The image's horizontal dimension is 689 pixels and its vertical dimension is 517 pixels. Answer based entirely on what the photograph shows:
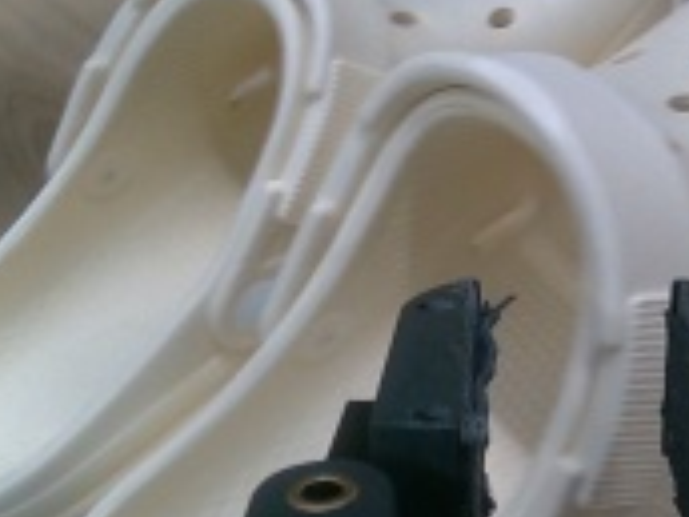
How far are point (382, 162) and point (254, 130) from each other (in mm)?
100

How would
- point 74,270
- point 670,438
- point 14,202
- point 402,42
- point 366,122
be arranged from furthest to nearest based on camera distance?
1. point 14,202
2. point 74,270
3. point 402,42
4. point 366,122
5. point 670,438

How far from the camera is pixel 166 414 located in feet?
0.731

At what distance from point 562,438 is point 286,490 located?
2.78 inches

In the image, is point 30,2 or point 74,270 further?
point 30,2

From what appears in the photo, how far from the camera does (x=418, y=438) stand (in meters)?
0.075

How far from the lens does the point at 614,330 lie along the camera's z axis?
4.78 inches

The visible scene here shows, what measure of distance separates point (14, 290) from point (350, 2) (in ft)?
0.422

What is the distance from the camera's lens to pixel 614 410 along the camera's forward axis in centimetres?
12.2

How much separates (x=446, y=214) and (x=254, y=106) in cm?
9.7

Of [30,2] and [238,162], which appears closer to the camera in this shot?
[238,162]

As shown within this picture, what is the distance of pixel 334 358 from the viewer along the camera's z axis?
0.203 m

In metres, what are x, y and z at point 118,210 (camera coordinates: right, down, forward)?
(-0.064, -0.014, 0.273)

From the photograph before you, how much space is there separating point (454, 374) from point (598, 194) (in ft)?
0.189

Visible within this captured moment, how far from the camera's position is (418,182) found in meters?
0.183

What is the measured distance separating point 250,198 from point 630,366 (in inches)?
4.24

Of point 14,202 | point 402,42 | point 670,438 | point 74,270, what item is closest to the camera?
point 670,438

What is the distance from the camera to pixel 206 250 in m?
0.267

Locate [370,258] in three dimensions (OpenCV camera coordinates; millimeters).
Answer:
(6, 0, 192)

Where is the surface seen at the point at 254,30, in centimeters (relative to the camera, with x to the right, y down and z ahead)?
(-2.2, -5.9, 23.7)

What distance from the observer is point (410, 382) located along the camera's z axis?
82 millimetres

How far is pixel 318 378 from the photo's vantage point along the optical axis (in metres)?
0.204

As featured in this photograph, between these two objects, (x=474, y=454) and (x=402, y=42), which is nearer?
(x=474, y=454)
